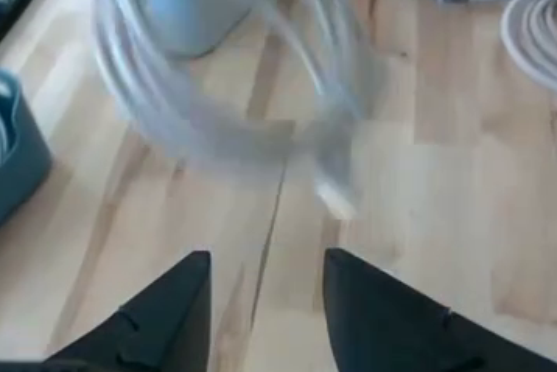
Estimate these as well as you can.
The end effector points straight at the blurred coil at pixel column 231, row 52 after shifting 0.0 cm to the left and 0.8 cm up.
